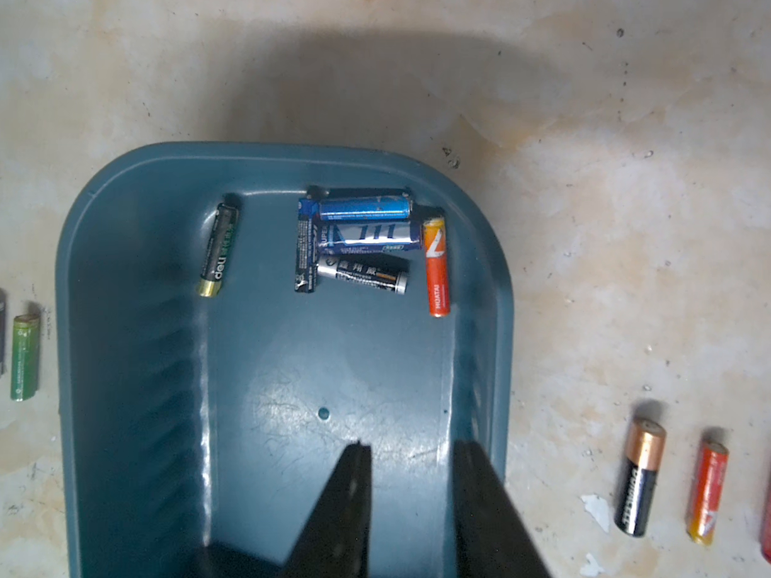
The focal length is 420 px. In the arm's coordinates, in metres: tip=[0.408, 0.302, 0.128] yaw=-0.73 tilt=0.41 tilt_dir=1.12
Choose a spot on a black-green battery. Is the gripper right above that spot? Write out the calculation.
Black-green battery: pixel (25, 330)
Spot straight below the gripper: (430, 325)
Gap right in the picture ~ -0.214 m
Gap up in the picture ~ -0.009 m
Picture right, in the arm's axes = (cos(yaw), sin(yaw)) = (cos(-0.73), sin(-0.73)) = (0.745, -0.667)
Picture up, in the arm's axes = (-sin(yaw), cos(yaw)) = (0.667, 0.745)
Move = gap right * picture right + gap up * picture up = -0.214 * (0.745, -0.667) + (-0.009) * (0.667, 0.745) = (-0.165, 0.136) m
New position = tip + move = (0.408, 0.302) + (-0.165, 0.136) = (0.243, 0.438) m
Distance to move = sqrt((-0.165)**2 + 0.136**2) = 0.214 m
Lined up (within 0.02 m)? 0.214 >= 0.02, so no
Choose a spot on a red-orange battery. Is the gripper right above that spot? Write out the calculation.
Red-orange battery: pixel (433, 228)
Spot straight below the gripper: (430, 325)
Gap right in the picture ~ 0.002 m
Gap up in the picture ~ 0.045 m
Picture right, in the arm's axes = (cos(yaw), sin(yaw)) = (cos(-0.73), sin(-0.73)) = (0.745, -0.667)
Picture up, in the arm's axes = (-sin(yaw), cos(yaw)) = (0.667, 0.745)
Move = gap right * picture right + gap up * picture up = 0.002 * (0.745, -0.667) + 0.045 * (0.667, 0.745) = (0.032, 0.032) m
New position = tip + move = (0.408, 0.302) + (0.032, 0.032) = (0.440, 0.334) m
Distance to move = sqrt(0.032**2 + 0.032**2) = 0.045 m
Lined up (within 0.02 m)? 0.045 >= 0.02, so no
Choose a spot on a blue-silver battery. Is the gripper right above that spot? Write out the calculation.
Blue-silver battery: pixel (370, 207)
Spot straight below the gripper: (430, 325)
Gap right in the picture ~ -0.028 m
Gap up in the picture ~ 0.053 m
Picture right, in the arm's axes = (cos(yaw), sin(yaw)) = (cos(-0.73), sin(-0.73)) = (0.745, -0.667)
Picture up, in the arm's axes = (-sin(yaw), cos(yaw)) = (0.667, 0.745)
Move = gap right * picture right + gap up * picture up = -0.028 * (0.745, -0.667) + 0.053 * (0.667, 0.745) = (0.014, 0.058) m
New position = tip + move = (0.408, 0.302) + (0.014, 0.058) = (0.422, 0.360) m
Distance to move = sqrt(0.014**2 + 0.058**2) = 0.060 m
Lined up (within 0.02 m)? 0.060 >= 0.02, so no
